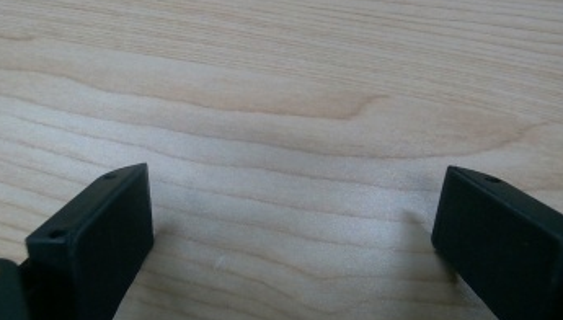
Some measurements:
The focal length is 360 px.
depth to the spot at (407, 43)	0.139 metres
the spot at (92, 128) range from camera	0.115 metres
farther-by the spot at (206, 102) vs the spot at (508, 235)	0.052 metres
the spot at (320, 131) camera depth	0.119 metres
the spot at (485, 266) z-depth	0.076 metres
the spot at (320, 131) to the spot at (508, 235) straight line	0.062 metres
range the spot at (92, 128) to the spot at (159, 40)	0.044 metres
